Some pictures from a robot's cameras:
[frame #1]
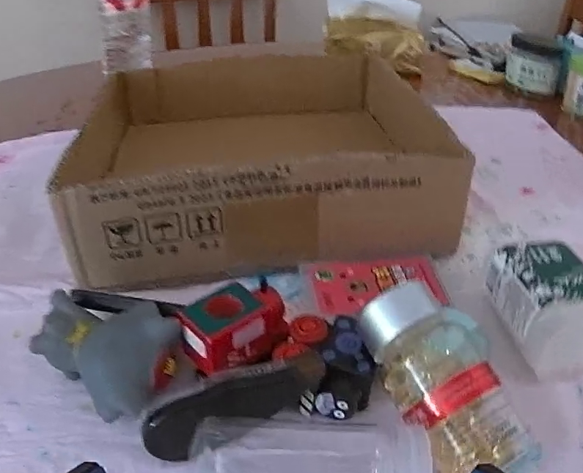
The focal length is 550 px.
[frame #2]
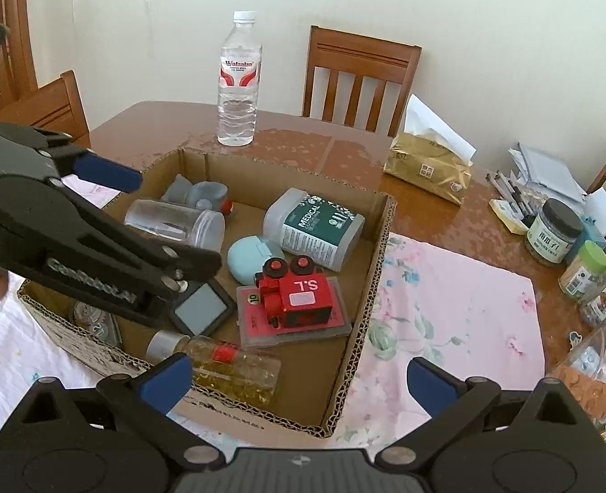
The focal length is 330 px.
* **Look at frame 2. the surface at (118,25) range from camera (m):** 1.126
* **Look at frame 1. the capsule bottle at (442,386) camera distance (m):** 0.209
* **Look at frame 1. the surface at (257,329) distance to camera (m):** 0.249
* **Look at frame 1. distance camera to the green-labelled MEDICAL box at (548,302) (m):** 0.264
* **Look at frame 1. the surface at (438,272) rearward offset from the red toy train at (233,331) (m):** 0.107
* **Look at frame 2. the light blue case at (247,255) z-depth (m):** 0.294
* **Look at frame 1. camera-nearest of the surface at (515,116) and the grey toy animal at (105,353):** grey toy animal at (105,353)
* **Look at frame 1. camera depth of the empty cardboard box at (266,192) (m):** 0.306
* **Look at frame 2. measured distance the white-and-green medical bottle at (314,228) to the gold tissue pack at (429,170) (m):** 0.254
